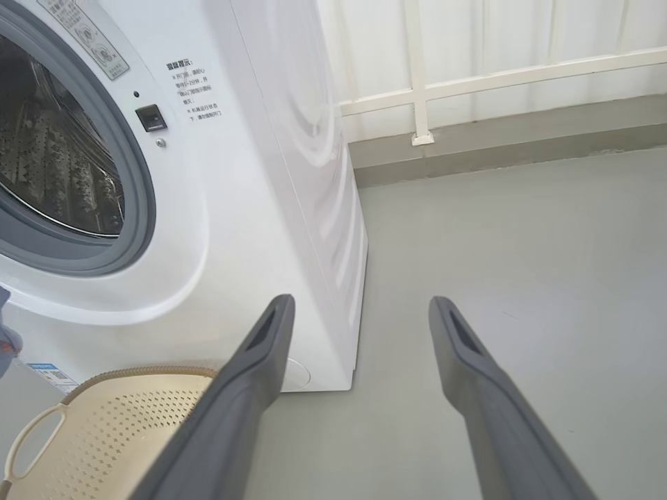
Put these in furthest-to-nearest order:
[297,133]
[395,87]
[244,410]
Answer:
[395,87] > [297,133] > [244,410]

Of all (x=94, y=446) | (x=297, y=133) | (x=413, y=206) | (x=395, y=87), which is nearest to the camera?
(x=297, y=133)

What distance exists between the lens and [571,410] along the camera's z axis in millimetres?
442

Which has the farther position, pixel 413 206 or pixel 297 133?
pixel 413 206

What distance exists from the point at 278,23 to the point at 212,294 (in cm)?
30.8

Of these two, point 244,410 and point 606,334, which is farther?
point 606,334

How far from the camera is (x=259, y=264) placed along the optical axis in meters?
0.39

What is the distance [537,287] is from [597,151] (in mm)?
636

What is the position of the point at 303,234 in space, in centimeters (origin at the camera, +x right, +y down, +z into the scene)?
(-3.6, -1.8, 40.2)

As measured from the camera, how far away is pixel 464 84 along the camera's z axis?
108.2cm

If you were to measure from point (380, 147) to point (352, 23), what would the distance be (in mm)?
375

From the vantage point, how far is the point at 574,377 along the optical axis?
0.48 m

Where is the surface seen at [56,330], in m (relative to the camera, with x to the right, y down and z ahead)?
(-0.422, 0.122, 0.520)

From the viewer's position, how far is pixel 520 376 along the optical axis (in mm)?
501

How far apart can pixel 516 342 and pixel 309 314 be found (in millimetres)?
372

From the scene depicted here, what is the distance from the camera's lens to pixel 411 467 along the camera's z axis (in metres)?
0.44

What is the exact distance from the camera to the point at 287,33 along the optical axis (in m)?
0.39

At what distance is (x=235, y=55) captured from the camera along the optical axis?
289mm

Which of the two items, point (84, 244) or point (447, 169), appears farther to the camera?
point (447, 169)

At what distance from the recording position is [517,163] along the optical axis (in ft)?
3.42

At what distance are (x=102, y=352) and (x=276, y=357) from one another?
0.59 metres

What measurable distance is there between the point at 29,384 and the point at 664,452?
1.18 metres

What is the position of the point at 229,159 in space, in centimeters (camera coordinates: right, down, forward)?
(-9.4, -8.1, 31.8)
